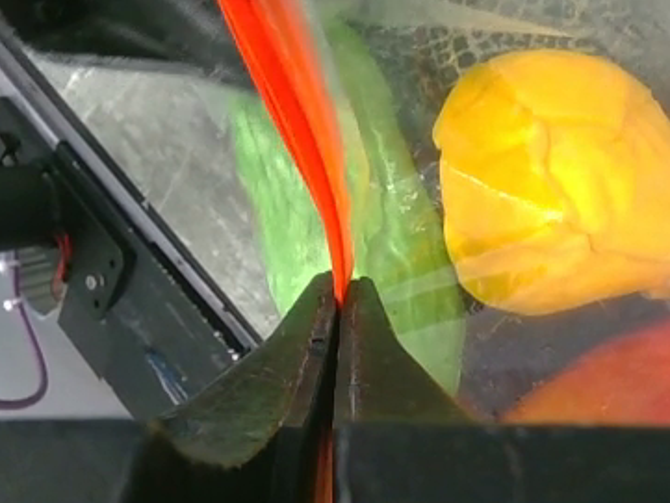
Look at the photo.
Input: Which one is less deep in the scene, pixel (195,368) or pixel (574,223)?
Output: pixel (574,223)
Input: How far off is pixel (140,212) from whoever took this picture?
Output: around 50.9 cm
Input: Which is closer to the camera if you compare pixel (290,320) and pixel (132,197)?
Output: pixel (290,320)
